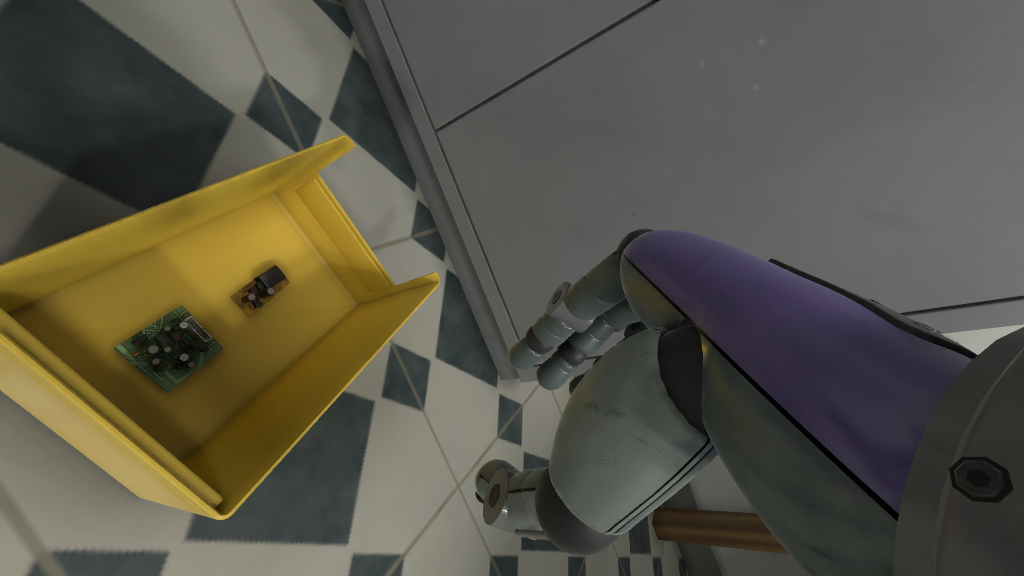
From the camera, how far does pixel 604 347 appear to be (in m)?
0.522

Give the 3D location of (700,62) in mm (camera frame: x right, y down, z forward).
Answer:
(176, -210, 375)

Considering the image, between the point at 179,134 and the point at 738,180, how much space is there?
50.7 cm

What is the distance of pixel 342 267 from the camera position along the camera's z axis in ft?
1.369

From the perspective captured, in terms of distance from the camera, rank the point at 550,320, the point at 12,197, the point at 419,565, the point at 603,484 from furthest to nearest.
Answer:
the point at 419,565
the point at 12,197
the point at 550,320
the point at 603,484

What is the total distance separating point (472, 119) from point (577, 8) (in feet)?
0.539

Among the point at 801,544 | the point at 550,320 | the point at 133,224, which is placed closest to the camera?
the point at 801,544

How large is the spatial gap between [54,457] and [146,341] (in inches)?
3.14

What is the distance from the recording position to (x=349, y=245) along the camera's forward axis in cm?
39.5

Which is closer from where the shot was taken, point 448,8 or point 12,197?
point 12,197

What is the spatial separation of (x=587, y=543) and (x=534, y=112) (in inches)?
17.71

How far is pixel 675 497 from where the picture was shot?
1.093 meters

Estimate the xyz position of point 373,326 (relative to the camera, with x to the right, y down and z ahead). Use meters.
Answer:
(-0.123, 0.034, 0.356)

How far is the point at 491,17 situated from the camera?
44.5cm

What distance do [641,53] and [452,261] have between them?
351 millimetres

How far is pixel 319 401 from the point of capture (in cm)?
27.4

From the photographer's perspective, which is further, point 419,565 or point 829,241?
point 419,565

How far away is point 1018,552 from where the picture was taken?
33 millimetres

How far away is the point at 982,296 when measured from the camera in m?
0.343

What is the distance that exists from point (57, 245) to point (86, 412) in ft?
0.247

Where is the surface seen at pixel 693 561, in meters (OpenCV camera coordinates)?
(0.515, 0.776, 1.140)

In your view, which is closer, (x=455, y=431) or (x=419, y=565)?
(x=419, y=565)

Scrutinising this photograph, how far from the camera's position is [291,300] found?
38.4 cm
